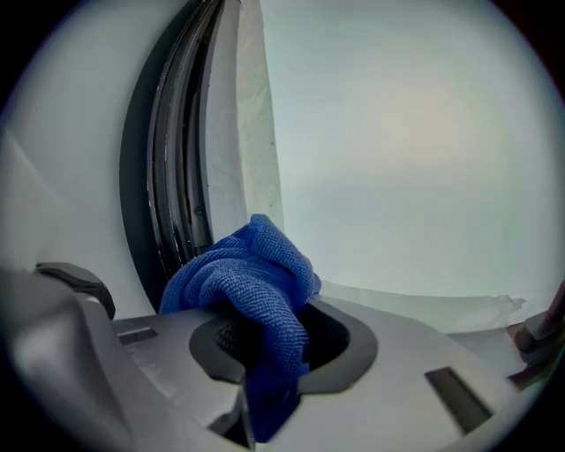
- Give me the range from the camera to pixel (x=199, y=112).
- 105 millimetres.
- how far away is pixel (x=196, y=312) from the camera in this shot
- 61 millimetres.
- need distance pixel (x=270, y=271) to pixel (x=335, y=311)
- 47 millimetres.
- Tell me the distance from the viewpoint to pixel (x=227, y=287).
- 68 millimetres.
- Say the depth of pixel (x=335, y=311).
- 68 millimetres.
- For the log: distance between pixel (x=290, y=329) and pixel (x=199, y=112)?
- 208 millimetres.
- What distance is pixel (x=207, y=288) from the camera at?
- 71 millimetres.
